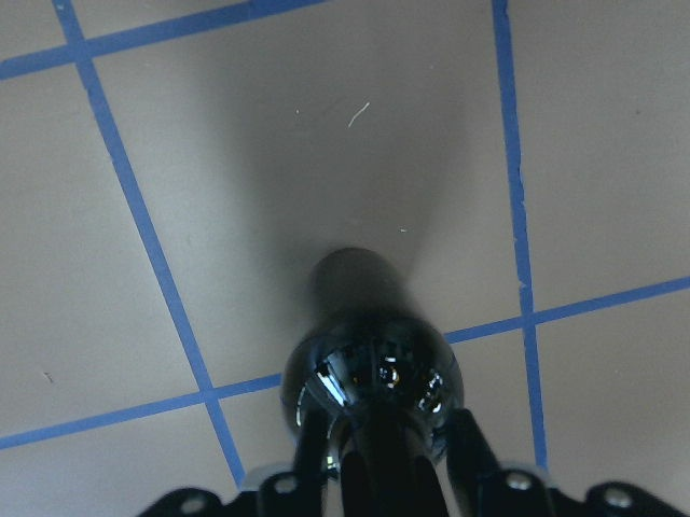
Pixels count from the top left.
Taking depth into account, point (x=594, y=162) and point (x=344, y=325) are 23.1 centimeters apart.
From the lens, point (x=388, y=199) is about 32.5 centimeters away.
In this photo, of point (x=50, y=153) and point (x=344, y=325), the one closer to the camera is point (x=344, y=325).
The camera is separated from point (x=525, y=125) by 31.5 centimeters.
